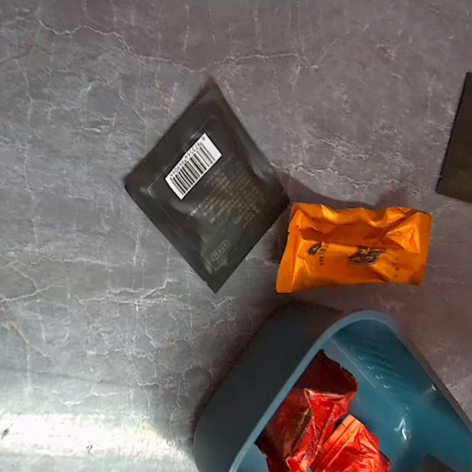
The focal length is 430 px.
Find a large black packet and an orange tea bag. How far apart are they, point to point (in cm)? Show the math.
Large black packet: pixel (205, 188), depth ≈ 26.3 cm
Orange tea bag: pixel (349, 246), depth ≈ 28.7 cm
Gap in the image plane ≈ 10.2 cm
Depth gap = 28.7 − 26.3 = 2.4 cm
Straight-line distance = √(gap in the image plane² + depth gap²) = √(10.2² + 2.4²) = 10.5 cm
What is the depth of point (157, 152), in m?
0.25
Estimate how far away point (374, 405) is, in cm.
38.4
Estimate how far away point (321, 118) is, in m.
0.29
